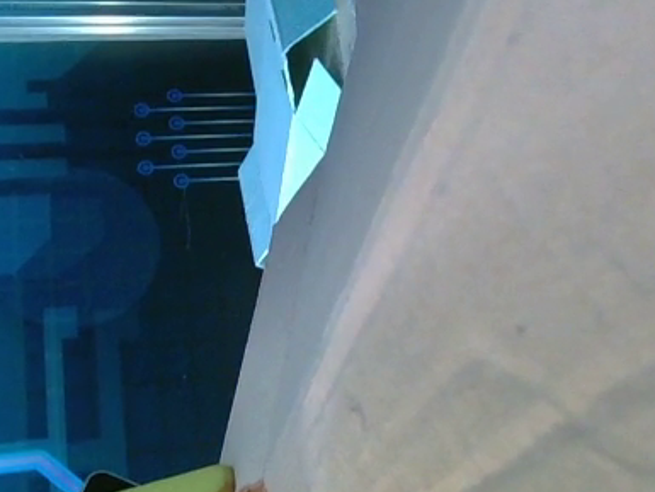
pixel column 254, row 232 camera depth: 0.57 metres
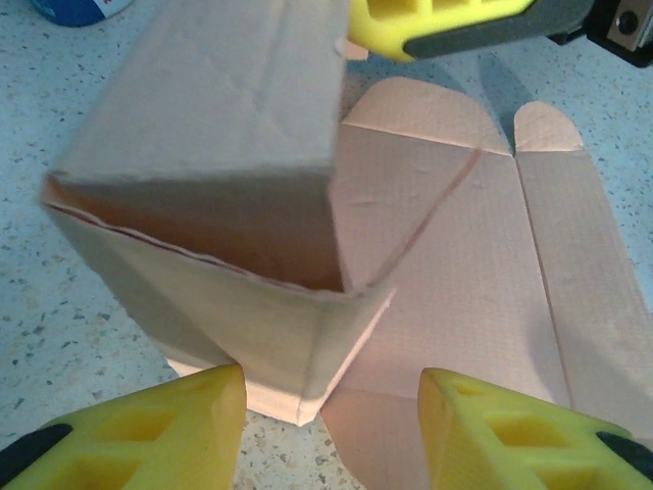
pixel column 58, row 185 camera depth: 0.05 metres
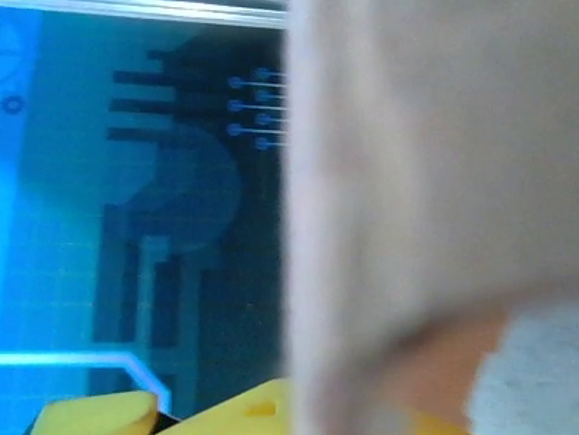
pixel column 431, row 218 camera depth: 0.10 metres
